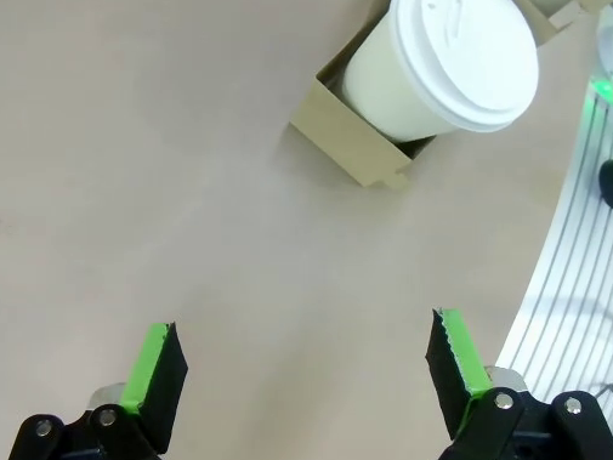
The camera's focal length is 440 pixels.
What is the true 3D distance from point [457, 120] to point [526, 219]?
They're about 24.6 cm apart.
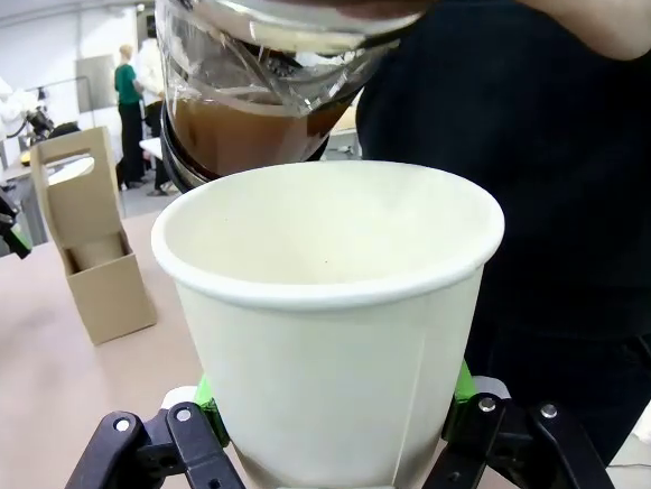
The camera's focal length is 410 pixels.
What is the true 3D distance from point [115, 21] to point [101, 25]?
They're about 22.5 cm apart.
